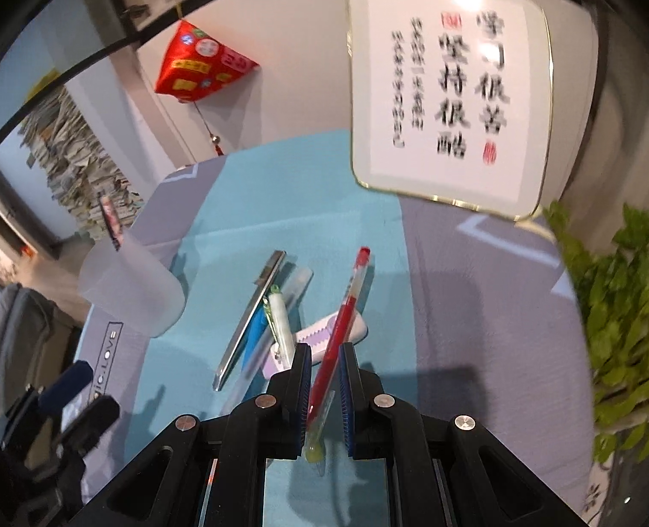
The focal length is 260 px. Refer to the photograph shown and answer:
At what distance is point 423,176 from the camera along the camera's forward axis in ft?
0.75

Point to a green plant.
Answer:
(618, 289)

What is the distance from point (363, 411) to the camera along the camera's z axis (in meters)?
0.07

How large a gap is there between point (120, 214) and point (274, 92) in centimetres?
97.7

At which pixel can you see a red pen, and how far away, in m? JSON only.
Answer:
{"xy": [339, 327], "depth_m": 0.162}

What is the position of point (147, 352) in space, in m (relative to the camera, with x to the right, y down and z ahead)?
(-0.182, 0.087, 0.214)

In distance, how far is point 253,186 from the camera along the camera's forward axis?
12.63 inches

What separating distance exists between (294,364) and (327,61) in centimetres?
54.7

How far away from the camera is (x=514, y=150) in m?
0.17

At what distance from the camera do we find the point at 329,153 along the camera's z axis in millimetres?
326

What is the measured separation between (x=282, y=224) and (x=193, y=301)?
0.12 meters

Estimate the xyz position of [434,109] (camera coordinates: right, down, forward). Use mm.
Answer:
(98, -141, 193)

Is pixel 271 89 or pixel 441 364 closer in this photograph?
pixel 441 364

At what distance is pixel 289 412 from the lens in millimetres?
72

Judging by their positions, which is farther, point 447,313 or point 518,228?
point 518,228

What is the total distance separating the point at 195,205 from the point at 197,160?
17.31 inches

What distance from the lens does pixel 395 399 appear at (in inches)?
2.98

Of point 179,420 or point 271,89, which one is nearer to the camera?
point 179,420

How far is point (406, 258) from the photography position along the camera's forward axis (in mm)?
209
